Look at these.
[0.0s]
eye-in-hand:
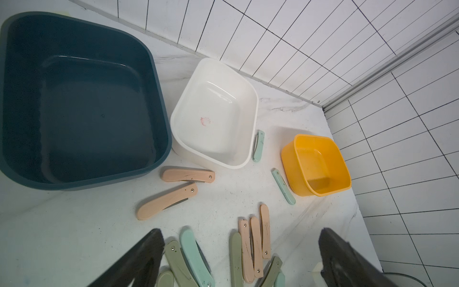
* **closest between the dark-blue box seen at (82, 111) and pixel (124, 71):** dark-blue box seen at (82, 111)
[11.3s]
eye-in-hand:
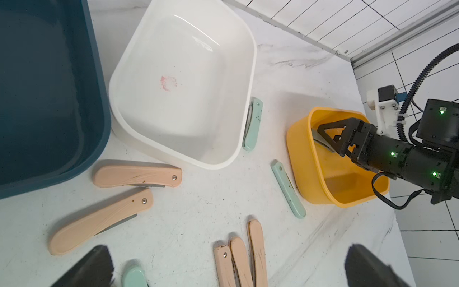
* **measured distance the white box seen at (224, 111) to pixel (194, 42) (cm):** 12
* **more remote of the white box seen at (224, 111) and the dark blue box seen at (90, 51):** white box
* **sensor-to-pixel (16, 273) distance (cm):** 21
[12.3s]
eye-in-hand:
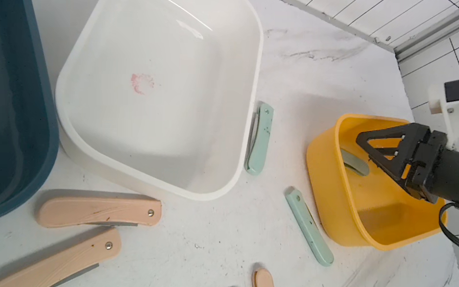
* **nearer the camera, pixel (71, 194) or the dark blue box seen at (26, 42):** dark blue box seen at (26, 42)
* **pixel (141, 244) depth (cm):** 29
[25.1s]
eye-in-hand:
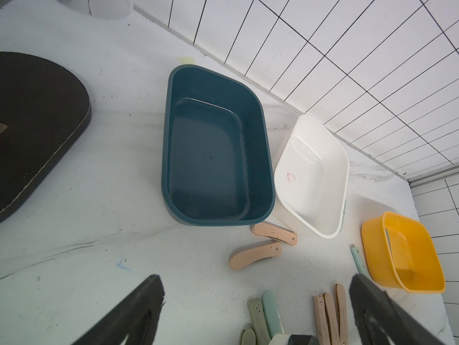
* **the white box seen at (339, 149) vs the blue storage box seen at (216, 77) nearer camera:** blue storage box
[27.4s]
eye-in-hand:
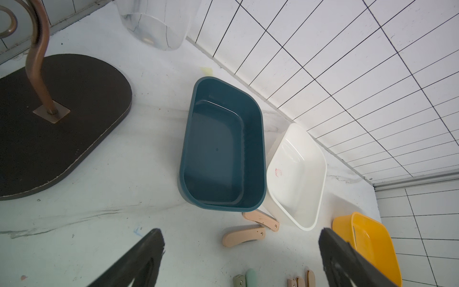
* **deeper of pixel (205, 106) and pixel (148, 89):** pixel (205, 106)
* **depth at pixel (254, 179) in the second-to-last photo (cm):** 34
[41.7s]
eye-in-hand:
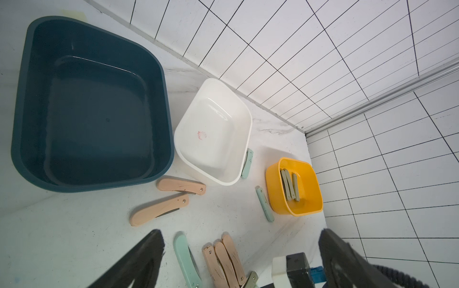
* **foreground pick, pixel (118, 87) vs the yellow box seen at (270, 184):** pixel (118, 87)
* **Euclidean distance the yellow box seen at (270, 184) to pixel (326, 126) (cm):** 56
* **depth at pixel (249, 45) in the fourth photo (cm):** 44
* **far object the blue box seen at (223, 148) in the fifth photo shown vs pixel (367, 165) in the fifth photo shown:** pixel (367, 165) in the fifth photo shown
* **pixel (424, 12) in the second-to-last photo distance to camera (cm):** 32
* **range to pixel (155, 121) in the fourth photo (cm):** 33
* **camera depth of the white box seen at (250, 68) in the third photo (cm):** 36
